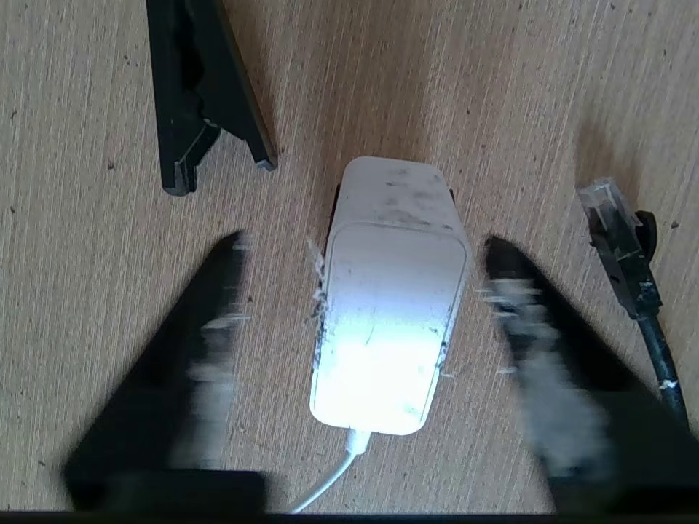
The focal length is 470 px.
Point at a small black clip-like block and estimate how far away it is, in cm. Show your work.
Position in the image: (201, 94)
Edge pixels: (154, 99), (254, 89)
Size in the image = sqrt((254 - 154)**2 + (99 - 89)**2) = 100 px
True size ~ 2.7 cm
Distance = focal length * true size / size in the image = 470 * 2.7 / 100 = 12.7 cm
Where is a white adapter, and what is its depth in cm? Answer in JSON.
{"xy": [395, 291], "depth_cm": 9.0}
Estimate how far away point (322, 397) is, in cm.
10.4
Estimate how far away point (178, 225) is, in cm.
15.3
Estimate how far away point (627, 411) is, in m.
0.071
